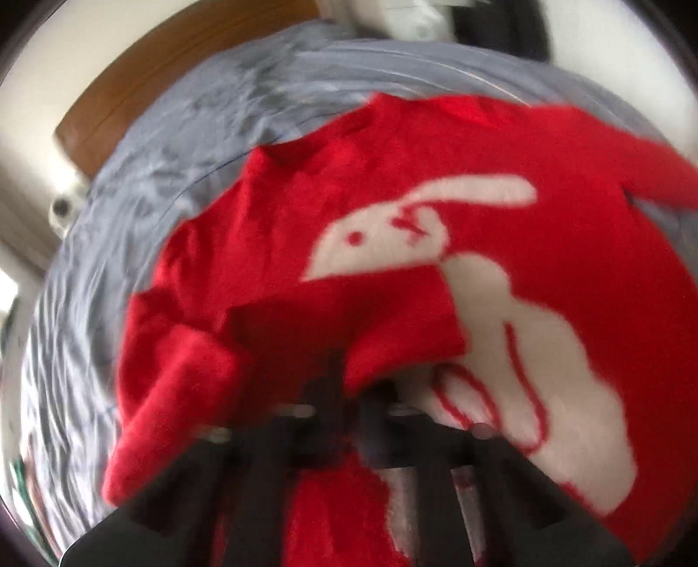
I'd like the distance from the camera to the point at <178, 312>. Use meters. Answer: 0.152
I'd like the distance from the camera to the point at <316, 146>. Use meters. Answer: 0.201
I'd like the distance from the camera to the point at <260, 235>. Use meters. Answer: 0.164
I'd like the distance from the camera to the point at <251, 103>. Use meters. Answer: 0.366
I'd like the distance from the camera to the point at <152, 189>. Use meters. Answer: 0.328
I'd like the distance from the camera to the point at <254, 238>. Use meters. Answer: 0.164
